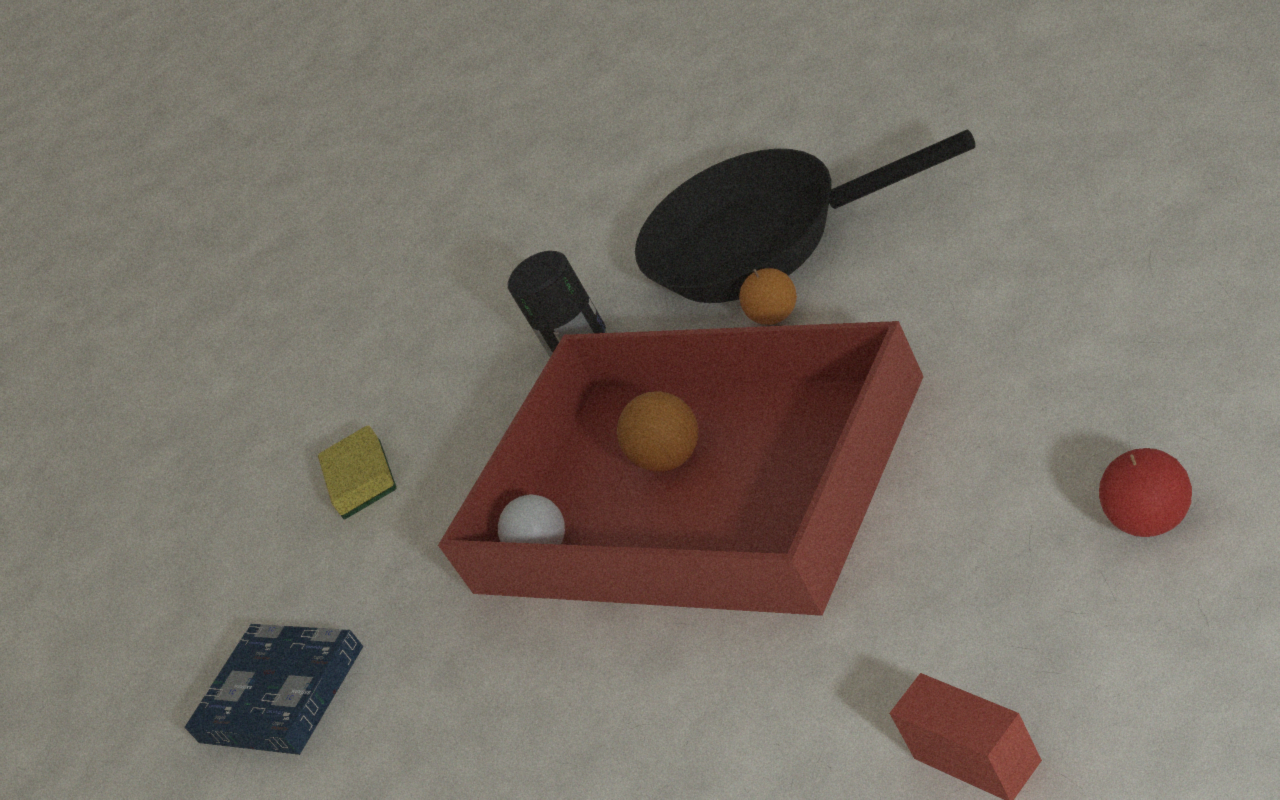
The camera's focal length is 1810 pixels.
Prompt: Quick one: depth of the box @ [274, 688] (centimetres)?
Response: 180 centimetres

Prompt: What is the direct line distance between the box @ [274, 688] and the sponge @ [356, 472] (centimetres)?
Response: 30 centimetres

Prompt: What's the z-distance of point [893, 394] from the camera (centimetres)?
Response: 172 centimetres

Prompt: Is the sponge @ [356, 472] in excess of 460 centimetres from the lens?
Response: No

Prompt: From where this photo was taken, how far away is the pan @ [757, 216] (centimetres)?
Response: 210 centimetres

